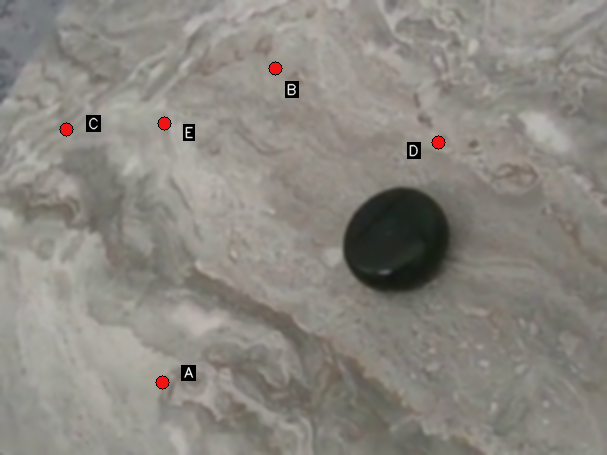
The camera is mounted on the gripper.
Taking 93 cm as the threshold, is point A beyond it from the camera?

No

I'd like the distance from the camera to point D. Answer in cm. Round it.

41 cm

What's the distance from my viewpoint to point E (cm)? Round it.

53 cm

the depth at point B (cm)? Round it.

50 cm

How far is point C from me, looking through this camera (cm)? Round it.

59 cm

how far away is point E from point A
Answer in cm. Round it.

18 cm

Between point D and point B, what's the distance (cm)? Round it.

13 cm

